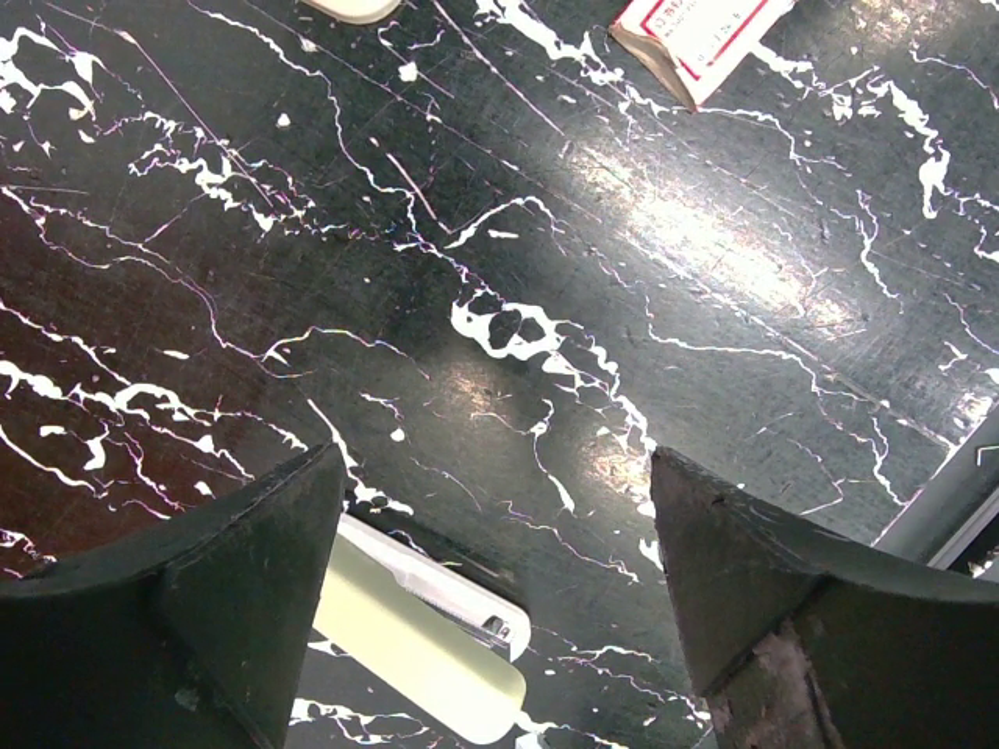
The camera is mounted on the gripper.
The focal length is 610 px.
<question>Can you confirm the stapler near (422, 640) lies to the right of the end effector?</question>
<answer>no</answer>
